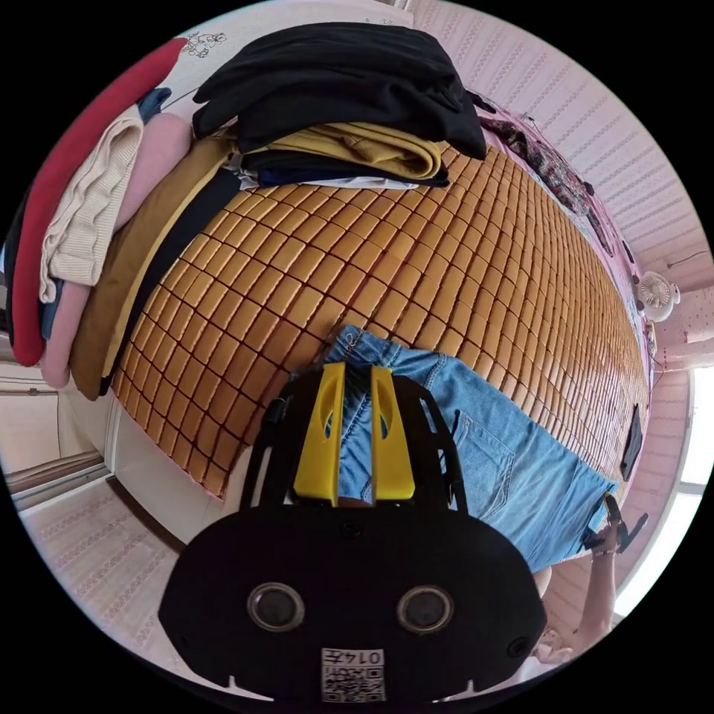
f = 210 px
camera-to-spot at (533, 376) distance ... 24.3 centimetres
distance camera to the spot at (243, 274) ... 20.0 centimetres
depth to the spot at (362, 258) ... 21.5 centimetres
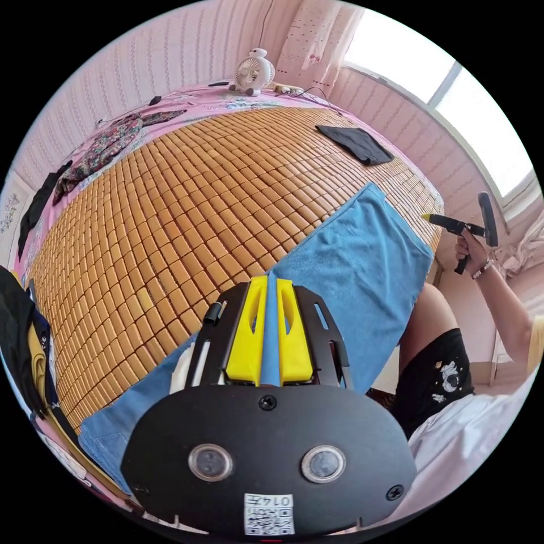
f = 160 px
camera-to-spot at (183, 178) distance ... 28.9 centimetres
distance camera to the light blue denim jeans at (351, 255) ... 27.9 centimetres
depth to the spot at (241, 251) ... 26.1 centimetres
